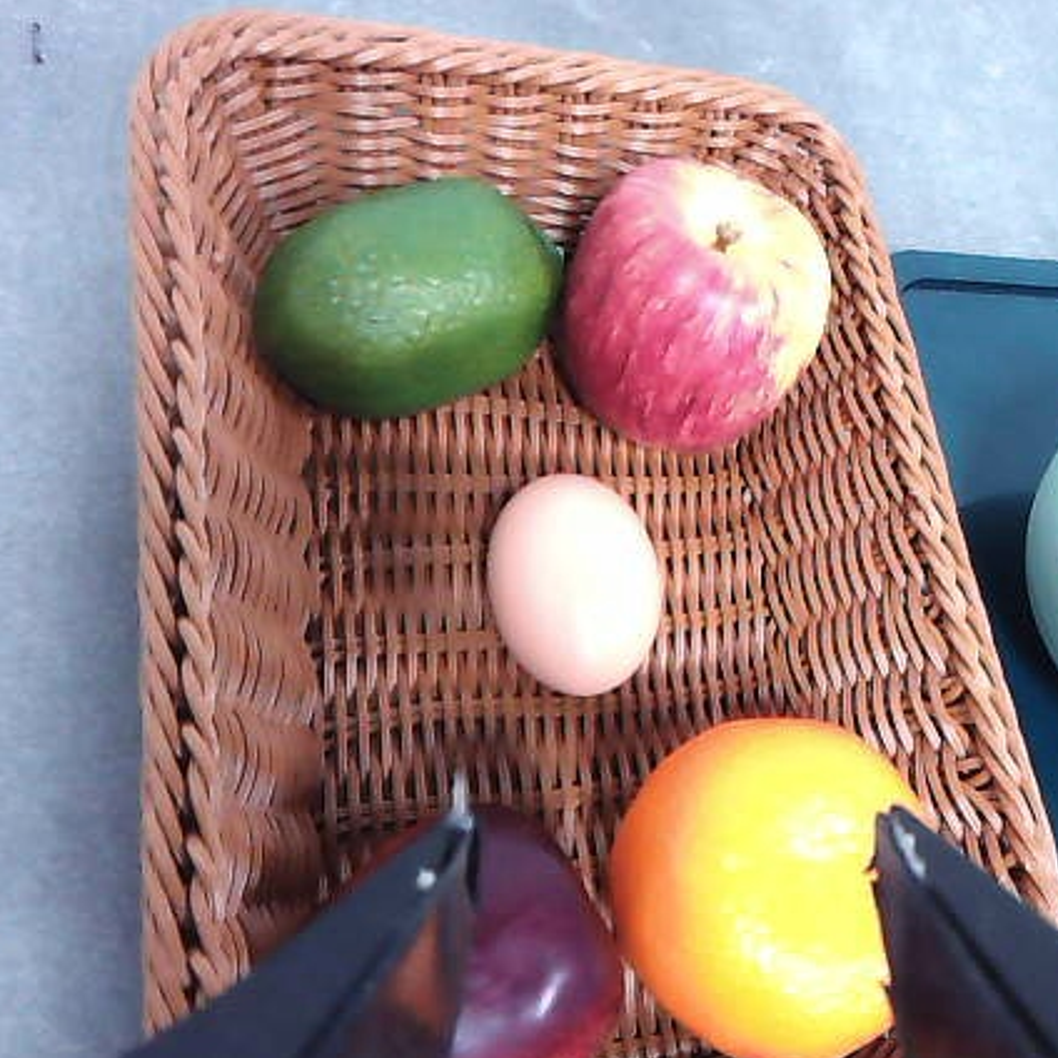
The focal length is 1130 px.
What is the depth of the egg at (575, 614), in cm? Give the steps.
Physical span ≈ 5.8 cm
Opposite edges: (575, 475), (575, 694)
Span in the image = 694 - 475 = 219 px
Distance = focal length · physical span / span in the image = 1130 · 5.8 / 219 = 29.9 cm
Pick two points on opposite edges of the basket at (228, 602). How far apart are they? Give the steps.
Physical span ≈ 23.0 cm
Opposite edges: (503, 45), (599, 893)
Span in the image = √((599 - 503)² + (893 - 45)²) = 853 px
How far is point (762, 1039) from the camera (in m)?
0.244
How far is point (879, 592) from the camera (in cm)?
31.2
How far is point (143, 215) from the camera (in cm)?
25.9
